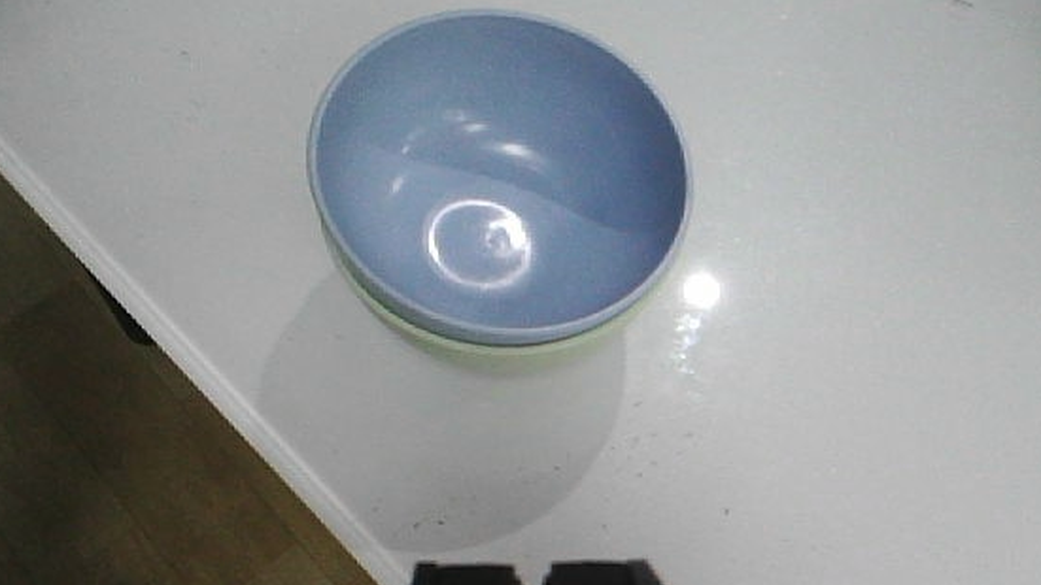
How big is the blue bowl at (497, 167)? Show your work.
True size ≈ 13.4 cm
Opposite edges: (310, 179), (686, 179)
Apparent size = 686 - 310 = 376 px
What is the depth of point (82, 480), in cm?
113.8
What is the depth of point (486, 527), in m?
0.343
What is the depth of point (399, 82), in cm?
35.0
